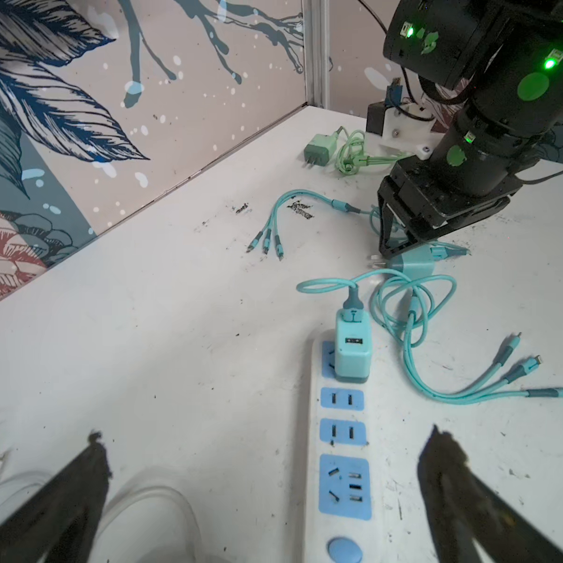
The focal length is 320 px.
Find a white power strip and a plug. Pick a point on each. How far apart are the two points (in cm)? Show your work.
White power strip: at (344, 505), depth ~ 21.0 cm
Plug: at (319, 151), depth ~ 52.1 cm
Gap in the image plane ~ 33.6 cm
Depth gap = 52.1 - 21.0 = 31.1 cm
Distance = sqrt(gap in the image plane**2 + depth gap**2) = sqrt(33.6**2 + 31.1**2) = 45.8 cm
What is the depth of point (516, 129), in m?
0.214
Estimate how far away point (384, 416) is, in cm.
26.9
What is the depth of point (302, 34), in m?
0.667
